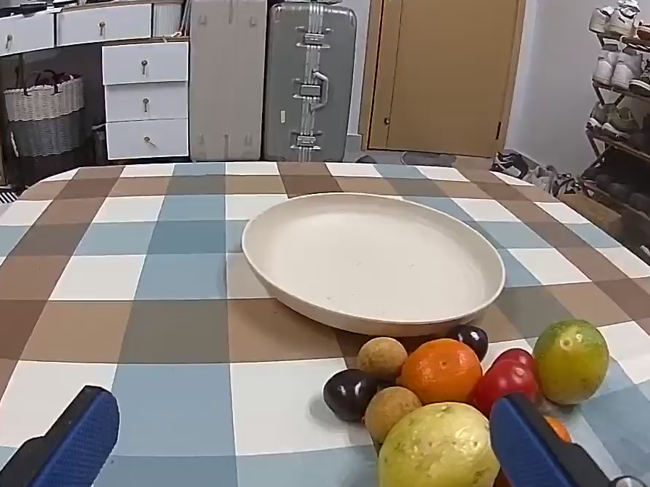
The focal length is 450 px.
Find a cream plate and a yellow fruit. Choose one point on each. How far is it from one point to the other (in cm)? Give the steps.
Cream plate: at (369, 264), depth ≈ 38.7 cm
Yellow fruit: at (389, 404), depth ≈ 21.5 cm
Difference across the image ≈ 7.2 cm
Depth difference = 38.7 - 21.5 = 17.2 cm
Straight-line distance = √(difference across the image² + depth difference²) = √(7.2² + 17.2²) = 18.6 cm
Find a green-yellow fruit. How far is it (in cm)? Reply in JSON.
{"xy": [437, 460], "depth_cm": 16.3}
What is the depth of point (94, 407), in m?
0.088
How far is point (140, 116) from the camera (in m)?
1.722
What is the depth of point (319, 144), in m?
1.826
